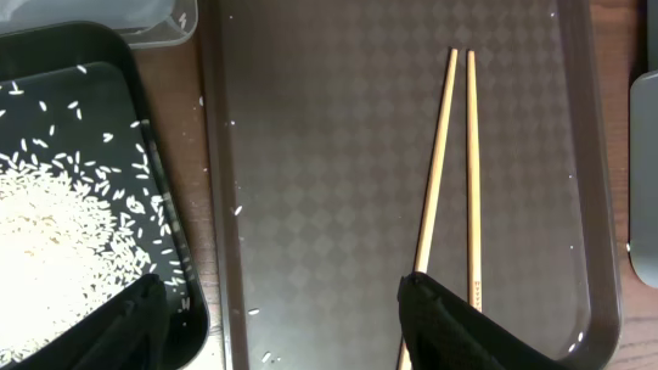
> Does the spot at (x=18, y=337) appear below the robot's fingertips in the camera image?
yes
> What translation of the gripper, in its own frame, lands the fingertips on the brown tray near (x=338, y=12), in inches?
right: 1.6 inches, then up: 1.6 inches, then forward: 8.6 inches
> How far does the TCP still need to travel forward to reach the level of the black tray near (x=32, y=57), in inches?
about 5.6 inches
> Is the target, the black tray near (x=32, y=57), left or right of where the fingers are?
left
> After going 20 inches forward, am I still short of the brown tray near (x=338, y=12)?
no
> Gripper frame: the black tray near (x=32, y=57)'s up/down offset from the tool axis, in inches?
up: 1.0 inches
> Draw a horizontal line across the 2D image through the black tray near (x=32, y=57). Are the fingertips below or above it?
below
